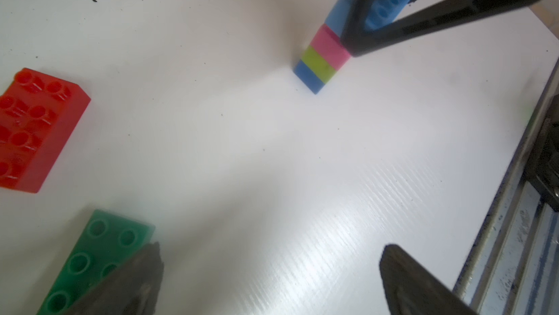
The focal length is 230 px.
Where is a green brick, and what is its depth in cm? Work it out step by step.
Pixel: (323, 70)
Edges: (304, 52), (331, 77)
Apparent size = √((331 - 304)² + (77 - 52)²) = 37 px
Actual size ≈ 3.1 cm
Depth = focal length · actual size / apparent size = 230 · 3.1 / 37 = 19.3 cm
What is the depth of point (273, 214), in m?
0.17
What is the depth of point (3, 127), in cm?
12.5
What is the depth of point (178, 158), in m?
0.16
